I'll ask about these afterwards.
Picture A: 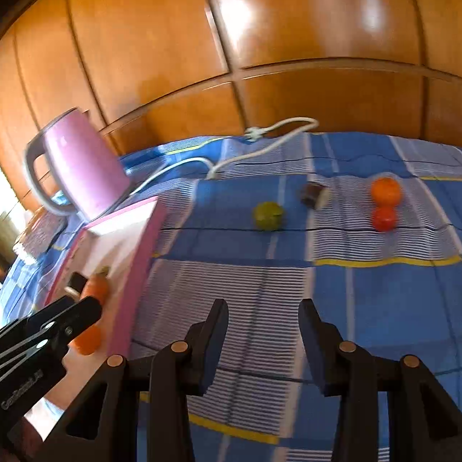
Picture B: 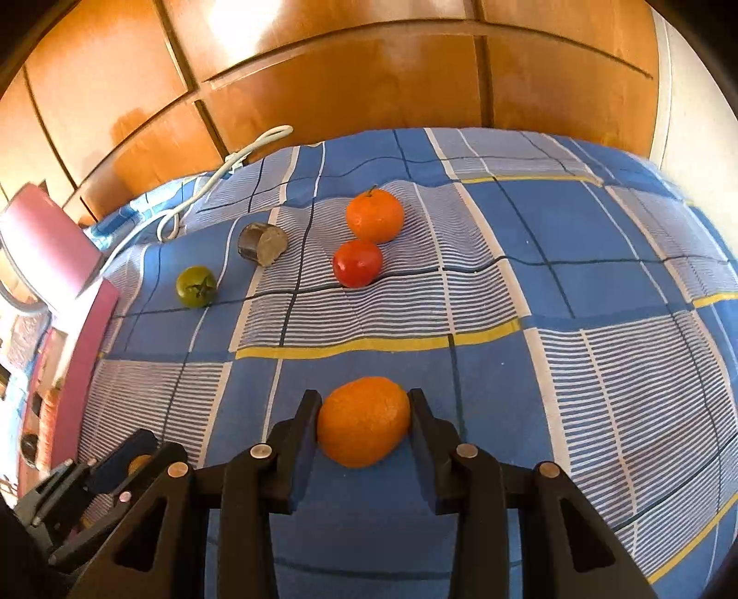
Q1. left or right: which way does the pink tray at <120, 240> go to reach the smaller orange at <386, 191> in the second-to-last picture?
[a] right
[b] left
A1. a

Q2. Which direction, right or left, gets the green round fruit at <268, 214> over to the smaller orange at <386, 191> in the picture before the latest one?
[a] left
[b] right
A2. b

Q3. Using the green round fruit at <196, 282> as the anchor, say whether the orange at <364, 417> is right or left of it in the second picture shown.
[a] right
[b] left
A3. a

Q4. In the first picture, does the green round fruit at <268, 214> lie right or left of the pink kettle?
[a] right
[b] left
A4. a

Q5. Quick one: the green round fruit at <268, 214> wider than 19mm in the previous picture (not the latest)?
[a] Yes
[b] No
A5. a

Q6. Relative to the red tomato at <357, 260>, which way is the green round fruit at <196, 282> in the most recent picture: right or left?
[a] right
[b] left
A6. b

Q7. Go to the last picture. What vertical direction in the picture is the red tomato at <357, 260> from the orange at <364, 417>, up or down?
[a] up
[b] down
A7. a

